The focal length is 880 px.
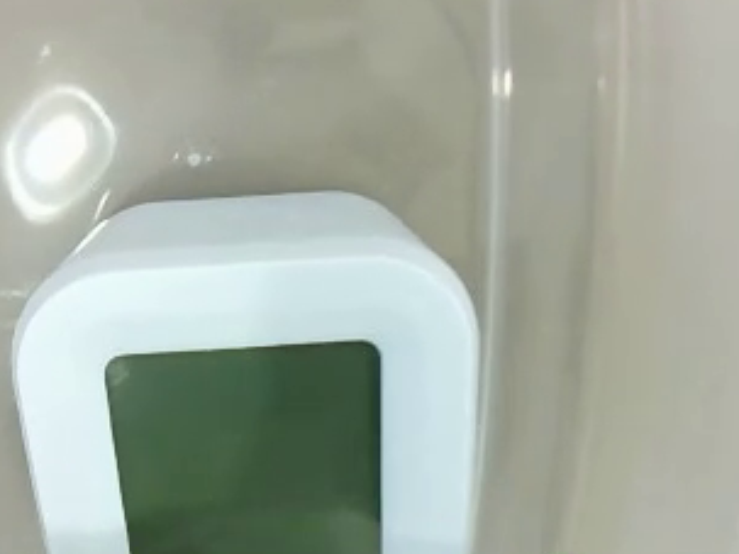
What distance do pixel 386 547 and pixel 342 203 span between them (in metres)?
0.06

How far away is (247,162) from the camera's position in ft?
0.54

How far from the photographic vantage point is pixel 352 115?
0.17 metres

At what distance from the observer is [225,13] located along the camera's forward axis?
0.514 ft

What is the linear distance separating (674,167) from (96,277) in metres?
0.11

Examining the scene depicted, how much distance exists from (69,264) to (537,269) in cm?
9.4

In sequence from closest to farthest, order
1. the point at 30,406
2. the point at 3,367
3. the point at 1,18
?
the point at 30,406 → the point at 1,18 → the point at 3,367

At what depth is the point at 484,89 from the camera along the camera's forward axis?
0.17m

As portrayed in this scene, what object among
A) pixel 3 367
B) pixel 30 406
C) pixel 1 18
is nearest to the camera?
pixel 30 406

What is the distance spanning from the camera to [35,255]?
0.17 meters

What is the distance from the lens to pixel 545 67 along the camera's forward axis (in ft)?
0.54

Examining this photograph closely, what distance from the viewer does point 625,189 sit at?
17.1cm

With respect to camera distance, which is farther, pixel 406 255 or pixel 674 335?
pixel 674 335

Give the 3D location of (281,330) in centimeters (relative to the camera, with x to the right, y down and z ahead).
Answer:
(-1.2, 0.8, 12.4)

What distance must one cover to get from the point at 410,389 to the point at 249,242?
0.103ft

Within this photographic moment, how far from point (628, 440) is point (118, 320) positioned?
0.381 feet

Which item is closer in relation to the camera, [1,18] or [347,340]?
[347,340]

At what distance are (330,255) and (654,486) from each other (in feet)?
0.35

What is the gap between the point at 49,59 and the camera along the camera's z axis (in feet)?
0.51

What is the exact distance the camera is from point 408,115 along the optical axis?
0.17 m

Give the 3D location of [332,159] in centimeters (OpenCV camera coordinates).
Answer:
(-0.7, -2.2, 16.7)

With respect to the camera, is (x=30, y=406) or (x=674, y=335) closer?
(x=30, y=406)

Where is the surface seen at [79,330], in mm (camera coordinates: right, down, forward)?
(-41, 7, 120)
